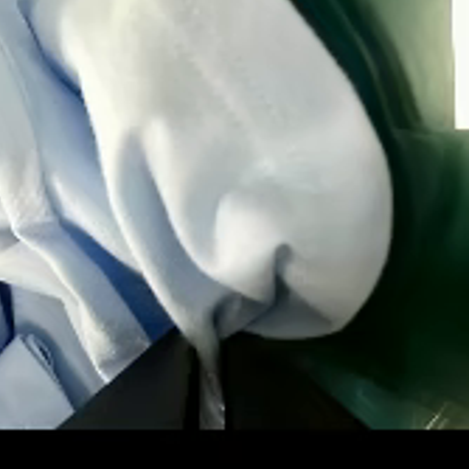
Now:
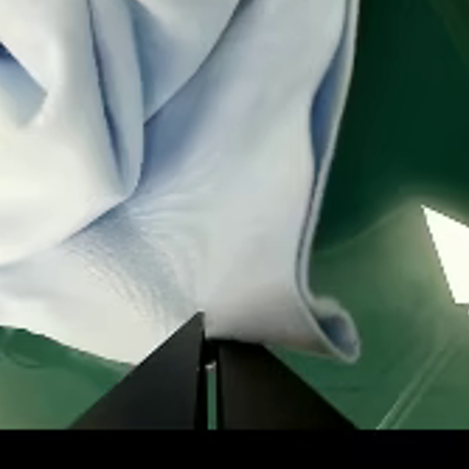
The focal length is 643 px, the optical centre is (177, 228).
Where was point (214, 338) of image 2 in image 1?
on the gripper
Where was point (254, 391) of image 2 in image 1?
on the gripper
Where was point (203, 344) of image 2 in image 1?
on the gripper
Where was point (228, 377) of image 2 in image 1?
on the gripper
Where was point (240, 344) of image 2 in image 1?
on the gripper
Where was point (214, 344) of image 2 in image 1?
on the gripper
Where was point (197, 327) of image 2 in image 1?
on the gripper
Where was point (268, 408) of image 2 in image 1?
on the gripper
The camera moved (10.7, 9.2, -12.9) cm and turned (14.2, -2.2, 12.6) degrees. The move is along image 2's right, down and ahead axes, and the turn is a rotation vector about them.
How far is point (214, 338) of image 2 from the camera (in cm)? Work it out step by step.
Match in image 1: it moves with the camera, so can't triangulate
Estimated depth ≈ 17.4 cm
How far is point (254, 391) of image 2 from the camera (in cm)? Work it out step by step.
Match in image 1: it moves with the camera, so can't triangulate
Estimated depth ≈ 14.0 cm
